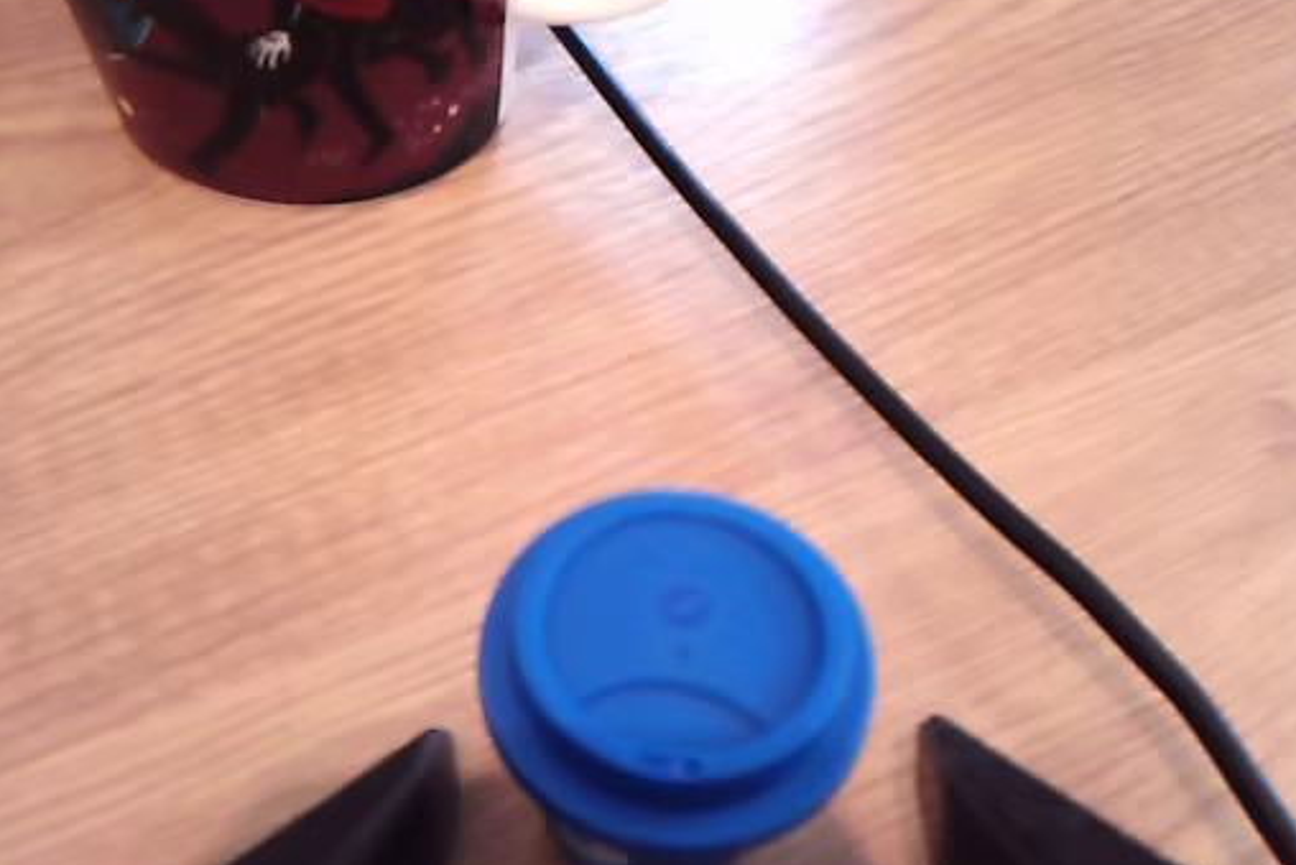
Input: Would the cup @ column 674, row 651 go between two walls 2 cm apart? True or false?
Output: False
